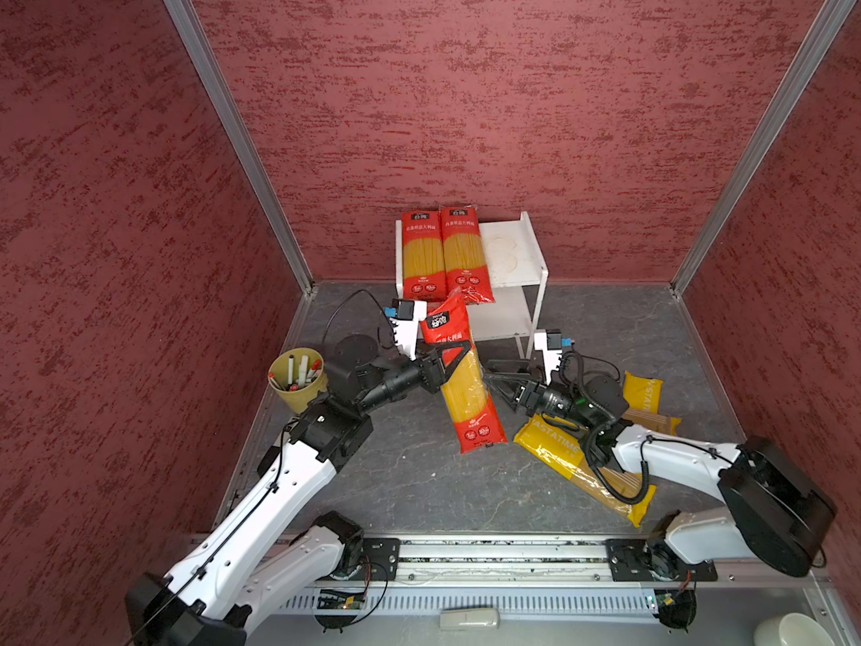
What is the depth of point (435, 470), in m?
0.869
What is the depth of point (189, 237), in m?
0.759
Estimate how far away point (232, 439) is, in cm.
90.5
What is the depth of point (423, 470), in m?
0.869
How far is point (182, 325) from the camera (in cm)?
74.3
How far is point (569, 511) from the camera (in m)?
0.817
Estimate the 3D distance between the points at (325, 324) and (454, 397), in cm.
63.6
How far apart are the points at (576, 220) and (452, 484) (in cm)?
74.8
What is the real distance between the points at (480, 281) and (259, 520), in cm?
49.5
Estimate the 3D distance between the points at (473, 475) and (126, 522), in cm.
60.7
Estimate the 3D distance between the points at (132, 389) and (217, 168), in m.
0.491
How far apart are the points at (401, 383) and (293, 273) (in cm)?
80.2
